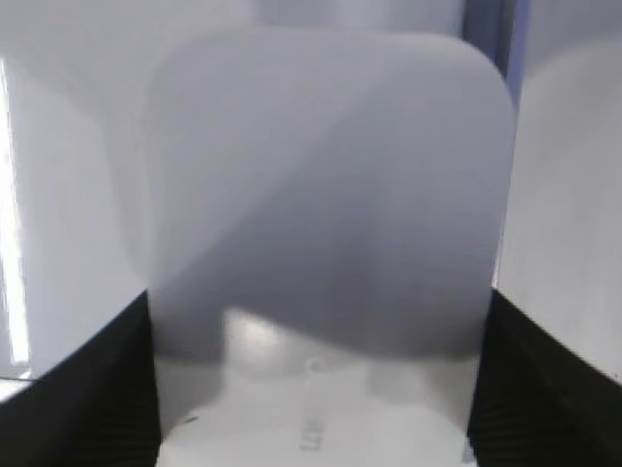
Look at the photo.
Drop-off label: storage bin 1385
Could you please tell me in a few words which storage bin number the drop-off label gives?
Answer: Bin 1385
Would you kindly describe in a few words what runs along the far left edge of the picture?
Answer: A bright white vertical strip
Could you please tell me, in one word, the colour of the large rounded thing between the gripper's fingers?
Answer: Grey
How far back from the lens is pixel (122, 426)? Round it.
Answer: 9 cm
Report the depth value at pixel (604, 186). Round it.
Answer: 18 cm
What's the range from the camera to the spot at (323, 210)? Round it.
Answer: 9 cm
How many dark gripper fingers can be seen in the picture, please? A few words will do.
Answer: Two fingers
